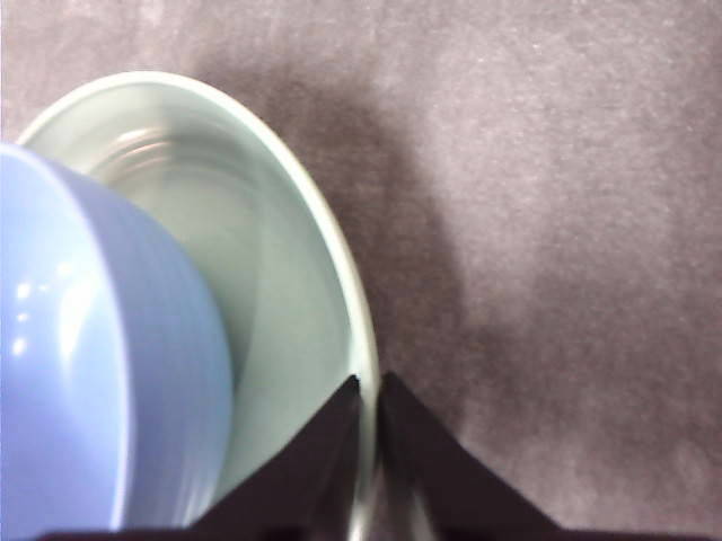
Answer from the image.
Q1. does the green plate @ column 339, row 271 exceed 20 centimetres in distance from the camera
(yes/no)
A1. no

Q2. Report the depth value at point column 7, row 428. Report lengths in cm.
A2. 20.0

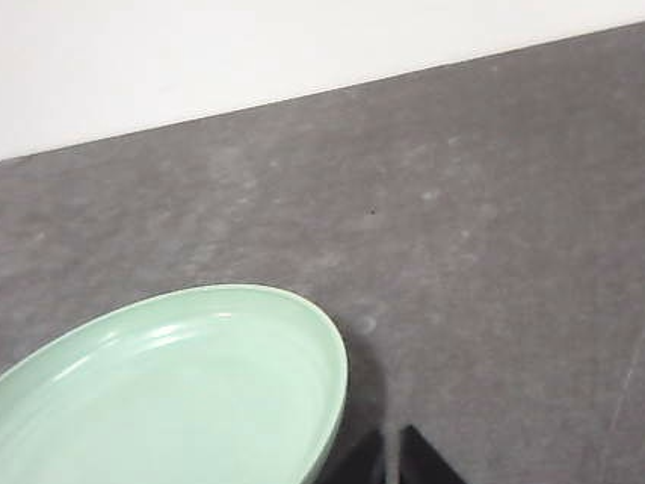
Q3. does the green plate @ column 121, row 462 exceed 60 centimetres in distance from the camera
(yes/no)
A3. no

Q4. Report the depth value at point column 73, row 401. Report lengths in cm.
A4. 36.2

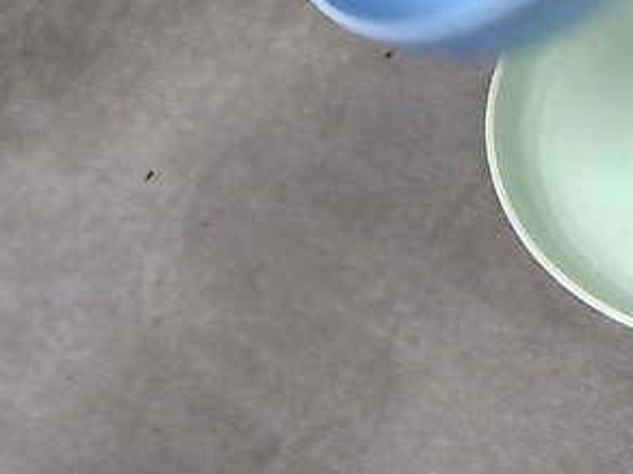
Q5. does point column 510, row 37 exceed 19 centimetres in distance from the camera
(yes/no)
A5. yes

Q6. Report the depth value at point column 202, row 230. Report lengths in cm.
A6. 42.8

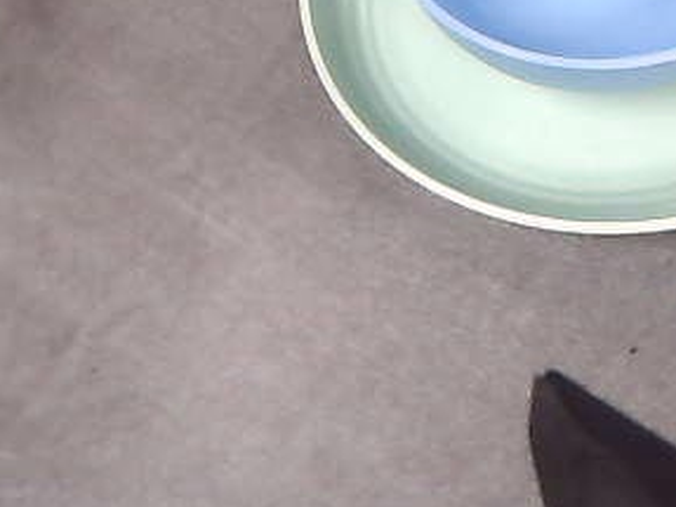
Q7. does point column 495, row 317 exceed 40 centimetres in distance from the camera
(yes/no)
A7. no

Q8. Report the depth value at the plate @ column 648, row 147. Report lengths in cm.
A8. 34.7

